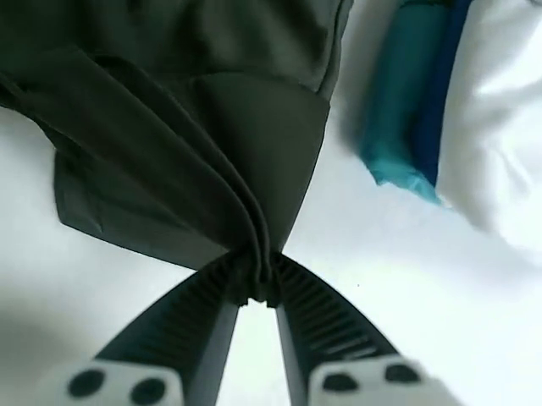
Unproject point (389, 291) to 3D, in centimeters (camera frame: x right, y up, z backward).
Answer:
(6.3, -5.0, -21.8)

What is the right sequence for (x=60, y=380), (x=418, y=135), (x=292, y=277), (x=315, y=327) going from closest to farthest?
(x=60, y=380) → (x=315, y=327) → (x=292, y=277) → (x=418, y=135)

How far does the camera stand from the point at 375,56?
20.3 centimetres

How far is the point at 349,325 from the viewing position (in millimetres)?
93

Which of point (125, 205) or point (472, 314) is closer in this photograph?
point (125, 205)

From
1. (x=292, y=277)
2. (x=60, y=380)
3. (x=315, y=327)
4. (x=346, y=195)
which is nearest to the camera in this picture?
(x=60, y=380)

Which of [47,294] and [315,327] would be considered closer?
[315,327]

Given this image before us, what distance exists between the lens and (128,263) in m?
0.20

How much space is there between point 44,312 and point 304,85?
6.78 inches

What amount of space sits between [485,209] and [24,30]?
207 millimetres

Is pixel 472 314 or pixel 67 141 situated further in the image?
pixel 472 314

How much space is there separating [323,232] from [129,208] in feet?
0.33

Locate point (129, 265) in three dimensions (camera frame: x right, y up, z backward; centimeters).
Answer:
(-7.6, -3.2, -19.5)

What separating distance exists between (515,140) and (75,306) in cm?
20.6

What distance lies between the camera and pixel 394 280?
0.715ft

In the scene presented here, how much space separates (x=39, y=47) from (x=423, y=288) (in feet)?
0.76

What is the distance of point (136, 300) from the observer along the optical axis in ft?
0.65

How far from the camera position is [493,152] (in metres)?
0.13

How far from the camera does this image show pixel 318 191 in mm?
207

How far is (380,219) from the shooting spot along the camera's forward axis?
0.21 m

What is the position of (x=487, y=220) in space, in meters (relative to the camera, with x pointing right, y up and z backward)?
(0.067, -0.005, -0.123)

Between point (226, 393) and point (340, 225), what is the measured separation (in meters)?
0.11

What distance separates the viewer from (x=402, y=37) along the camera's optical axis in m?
0.19
